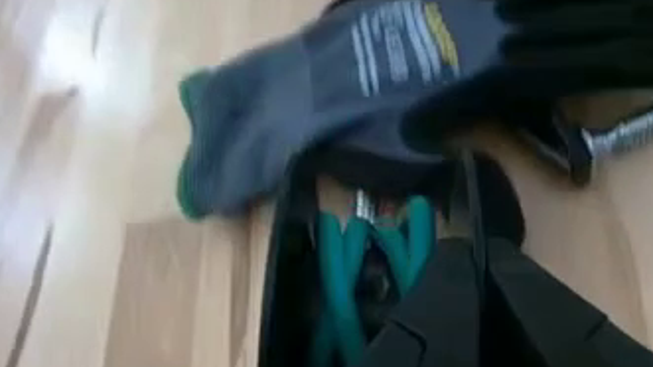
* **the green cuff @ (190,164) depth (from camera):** 0.294 m
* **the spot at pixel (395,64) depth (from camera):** 0.259 m
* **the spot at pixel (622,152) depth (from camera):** 0.243 m
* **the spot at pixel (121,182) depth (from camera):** 0.341 m
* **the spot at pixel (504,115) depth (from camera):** 0.255 m
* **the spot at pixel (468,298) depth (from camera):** 0.078 m
